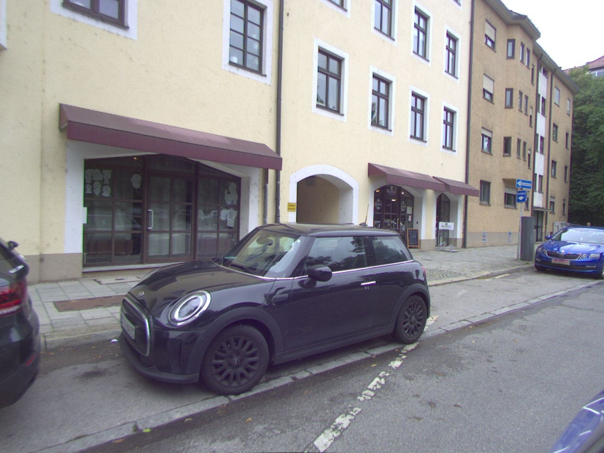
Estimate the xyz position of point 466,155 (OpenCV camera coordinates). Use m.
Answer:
(8.21, -3.39, 18.80)

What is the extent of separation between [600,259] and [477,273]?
355 centimetres

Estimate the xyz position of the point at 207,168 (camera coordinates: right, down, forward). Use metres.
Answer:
(-2.55, -1.50, 10.03)

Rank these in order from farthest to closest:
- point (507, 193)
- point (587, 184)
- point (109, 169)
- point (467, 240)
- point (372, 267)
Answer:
point (587, 184) > point (507, 193) > point (467, 240) > point (109, 169) > point (372, 267)

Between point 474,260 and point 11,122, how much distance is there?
43.3ft

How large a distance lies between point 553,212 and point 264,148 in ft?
93.7

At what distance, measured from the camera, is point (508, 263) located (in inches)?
495

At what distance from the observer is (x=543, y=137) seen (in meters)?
28.3

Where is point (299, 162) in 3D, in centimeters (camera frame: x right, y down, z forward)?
(-6, -185, 1119)

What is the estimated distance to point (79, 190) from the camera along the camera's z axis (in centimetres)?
727

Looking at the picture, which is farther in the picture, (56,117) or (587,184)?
(587,184)

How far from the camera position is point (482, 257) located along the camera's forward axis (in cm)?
1413

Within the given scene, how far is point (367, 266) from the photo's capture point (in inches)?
170

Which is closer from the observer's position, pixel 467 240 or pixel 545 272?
pixel 545 272

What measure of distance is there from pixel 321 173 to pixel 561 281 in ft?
23.7

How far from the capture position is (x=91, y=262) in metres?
7.80

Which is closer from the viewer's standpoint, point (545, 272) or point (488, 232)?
point (545, 272)

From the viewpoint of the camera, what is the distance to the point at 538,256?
1196 centimetres

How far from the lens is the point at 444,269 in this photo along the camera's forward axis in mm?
11037

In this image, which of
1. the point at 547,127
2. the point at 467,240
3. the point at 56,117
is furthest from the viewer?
the point at 547,127

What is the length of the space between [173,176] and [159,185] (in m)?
0.53

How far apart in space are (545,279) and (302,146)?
7.49 meters

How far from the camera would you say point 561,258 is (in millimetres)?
11235
